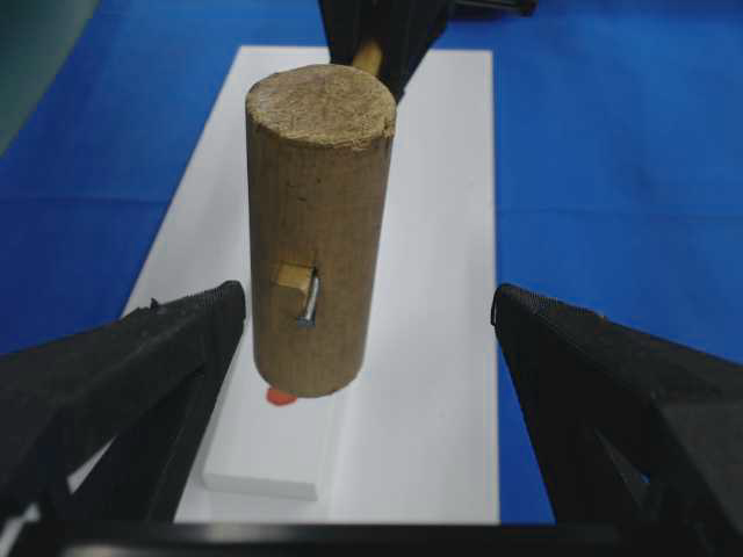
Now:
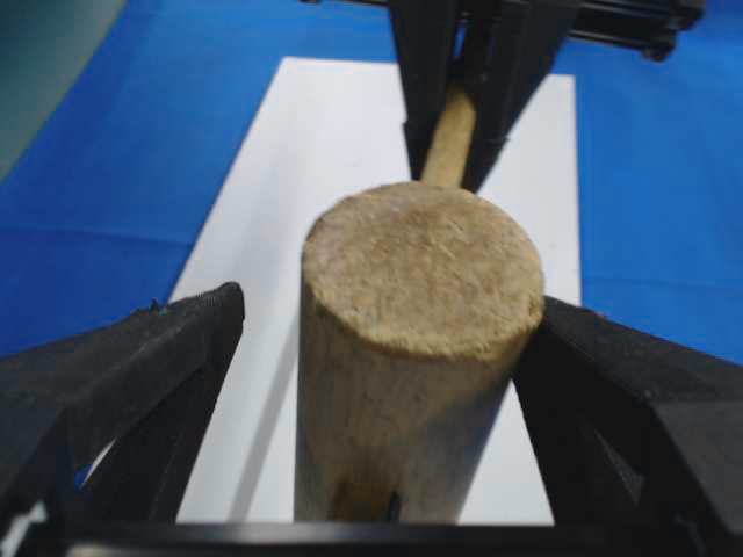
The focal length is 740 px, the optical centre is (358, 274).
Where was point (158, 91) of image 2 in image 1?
[131, 79]
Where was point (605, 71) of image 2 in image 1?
[521, 44]
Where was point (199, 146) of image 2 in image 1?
[169, 123]
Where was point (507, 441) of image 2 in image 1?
[433, 334]
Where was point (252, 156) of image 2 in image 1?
[216, 128]
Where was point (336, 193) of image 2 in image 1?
hidden
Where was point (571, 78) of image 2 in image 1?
[489, 53]
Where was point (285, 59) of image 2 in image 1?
[241, 47]
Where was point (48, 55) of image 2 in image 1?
[31, 51]
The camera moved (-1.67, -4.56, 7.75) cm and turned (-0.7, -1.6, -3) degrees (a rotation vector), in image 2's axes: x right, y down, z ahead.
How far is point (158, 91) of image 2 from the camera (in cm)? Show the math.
Same point in image 1: (131, 79)
Lens distortion: small
With the camera's turn undone = (131, 79) rotated by (0.7, 1.6, 3) degrees = (163, 60)
Shift in y = 60 - 91 = -31 px
Pixels from centre = 60 - 274 = -214 px
Depth = (focal length * move down - pixels from centre * move ahead) / shift = (740 * (-4.56) - (-214) * 7.75) / (-31) = (-3374.4 - (-1658.5)) / (-31) = -1715.9 / (-31) = 55.4 cm
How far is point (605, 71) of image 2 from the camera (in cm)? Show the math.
Same point in image 1: (521, 44)
Lens distortion: small
With the camera's turn undone = (521, 44) rotated by (0.7, 1.6, 3) degrees = (556, 42)
Shift in x = 556 - 605 = -49 px
Pixels from centre = 556 - 358 = 198 px
Depth = (focal length * move right - pixels from centre * move ahead) / shift = (740 * (-1.67) - 198 * 7.75) / (-49) = (-1235.8 - 1534.5) / (-49) = -2770.3 / (-49) = 56.5 cm
